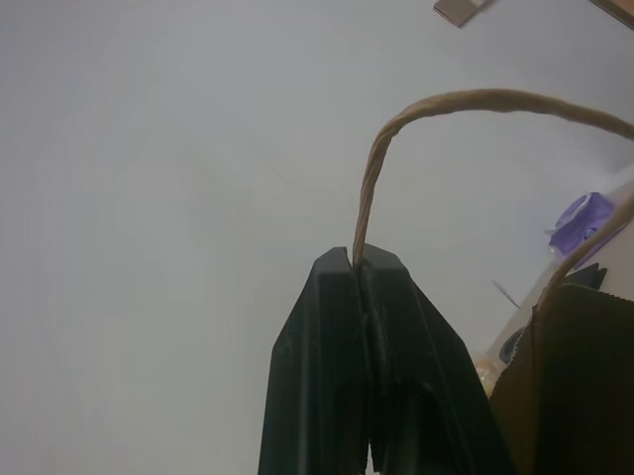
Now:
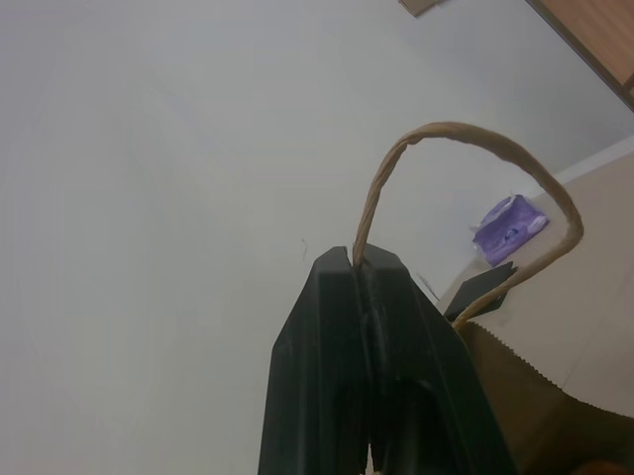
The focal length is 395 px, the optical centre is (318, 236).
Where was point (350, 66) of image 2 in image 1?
[396, 85]
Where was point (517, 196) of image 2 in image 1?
[593, 194]
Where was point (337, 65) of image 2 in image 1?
[383, 87]
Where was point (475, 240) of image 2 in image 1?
[551, 244]
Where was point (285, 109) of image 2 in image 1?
[338, 137]
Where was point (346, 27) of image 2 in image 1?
[387, 48]
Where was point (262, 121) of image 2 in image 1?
[317, 152]
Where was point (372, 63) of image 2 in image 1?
[418, 79]
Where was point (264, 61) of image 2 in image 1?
[313, 95]
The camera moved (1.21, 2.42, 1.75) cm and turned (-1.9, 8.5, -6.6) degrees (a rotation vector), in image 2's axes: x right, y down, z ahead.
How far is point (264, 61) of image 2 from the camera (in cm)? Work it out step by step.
In image 1: (313, 95)
Lens distortion: small
Without the rotation = (313, 95) rotated by (1.9, -8.5, 6.6) degrees = (271, 76)
Shift in y = 76 - 61 = 15 px
Pixels from centre = 76 - 236 = -160 px
Depth = (focal length · move down - pixels from centre · move ahead) / shift = (395 · 2.42 - (-160) · 1.75) / 15 = (955.9 - (-280)) / 15 = 1235.9 / 15 = 82.4 cm
